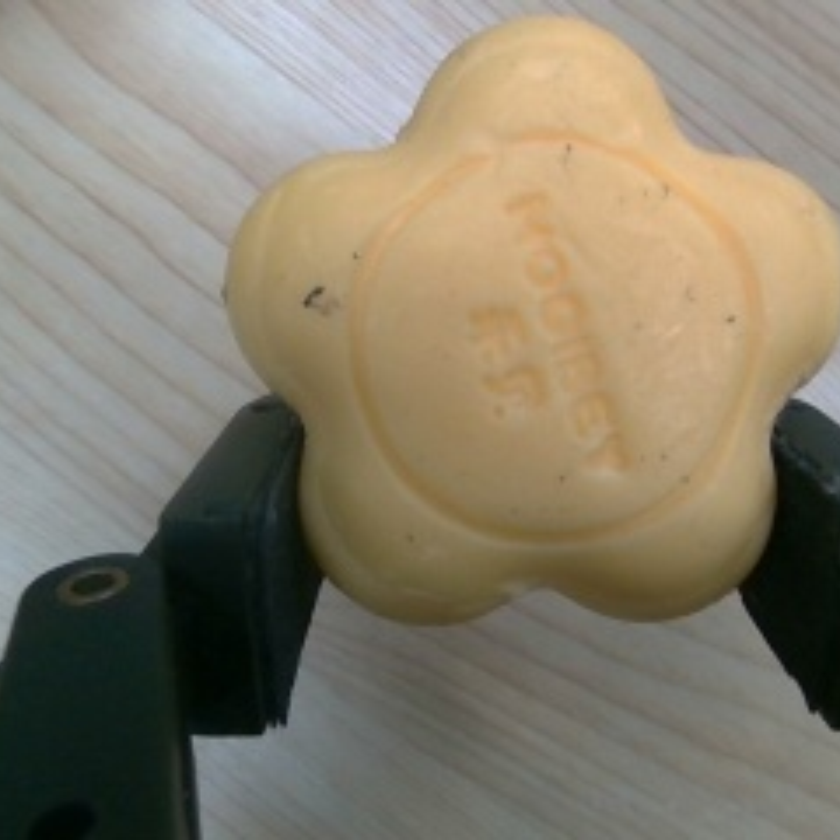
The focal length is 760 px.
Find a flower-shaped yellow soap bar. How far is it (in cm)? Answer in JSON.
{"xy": [537, 288], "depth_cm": 6.0}
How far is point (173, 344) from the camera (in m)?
0.14
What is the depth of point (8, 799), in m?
0.05
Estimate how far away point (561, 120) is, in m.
0.06
